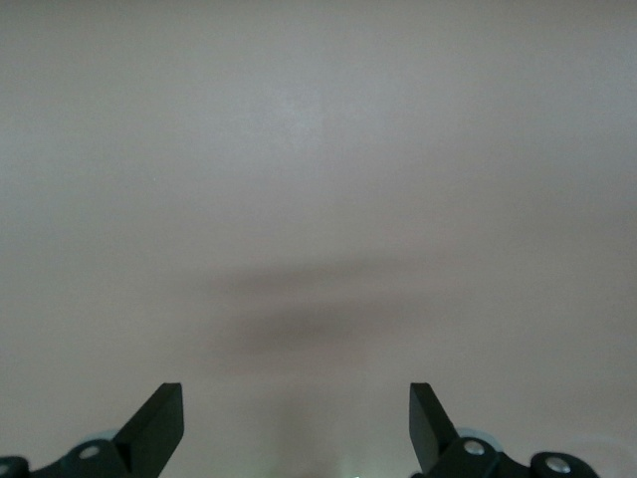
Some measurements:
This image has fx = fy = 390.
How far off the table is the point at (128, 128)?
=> It's 0.0 cm up.
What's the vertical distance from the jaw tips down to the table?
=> The drop is 45.9 cm.
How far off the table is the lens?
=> The camera is at 61.0 cm.
